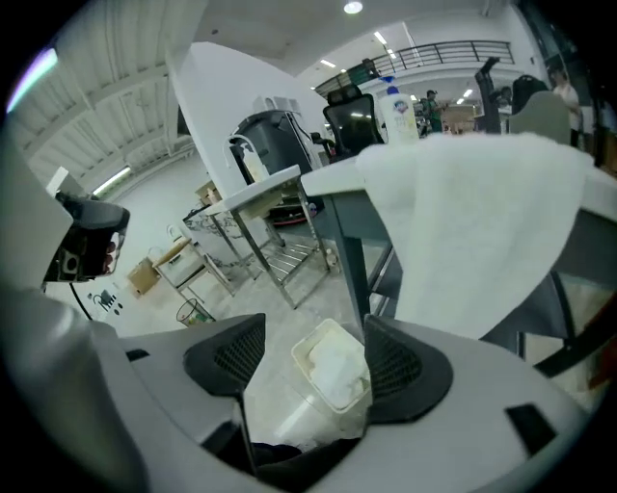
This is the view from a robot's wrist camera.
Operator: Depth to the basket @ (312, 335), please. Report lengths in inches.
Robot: 26
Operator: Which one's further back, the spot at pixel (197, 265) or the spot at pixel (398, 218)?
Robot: spot at pixel (197, 265)
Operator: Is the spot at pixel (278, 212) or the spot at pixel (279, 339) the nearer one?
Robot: spot at pixel (279, 339)
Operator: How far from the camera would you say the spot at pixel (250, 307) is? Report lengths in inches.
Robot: 44
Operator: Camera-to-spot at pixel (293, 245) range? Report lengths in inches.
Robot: 51
